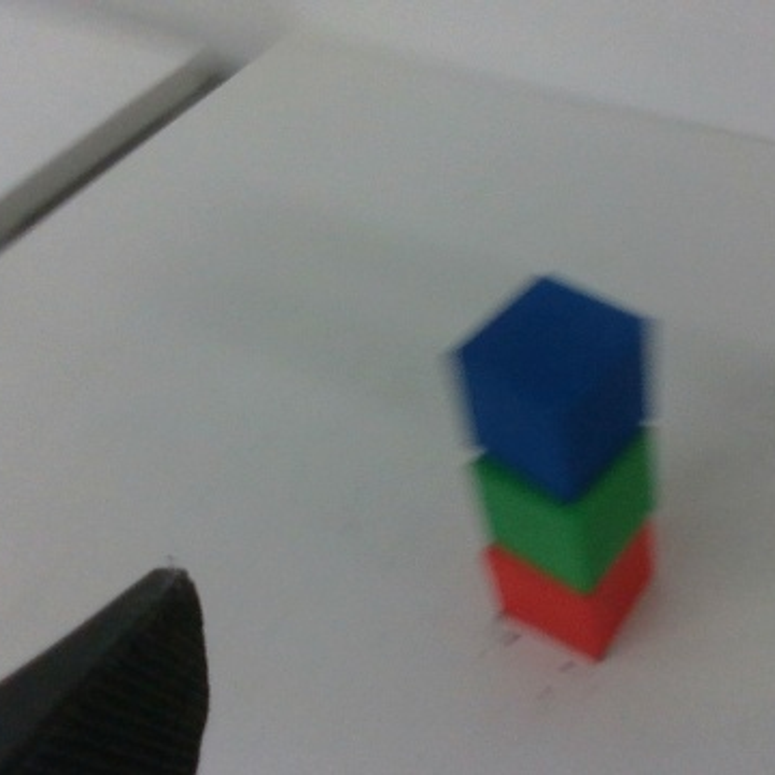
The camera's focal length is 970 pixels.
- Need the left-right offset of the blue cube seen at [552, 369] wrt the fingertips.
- 27 mm right.
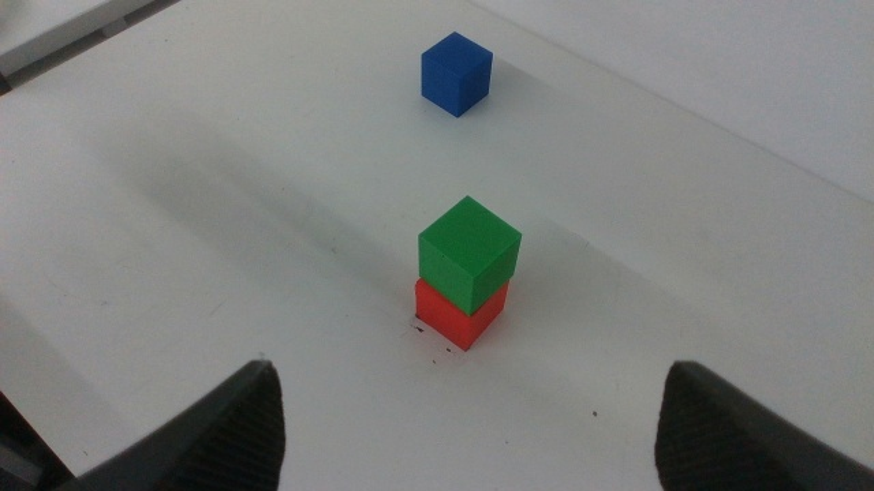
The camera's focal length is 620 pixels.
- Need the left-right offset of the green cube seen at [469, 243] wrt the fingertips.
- 15 mm right.
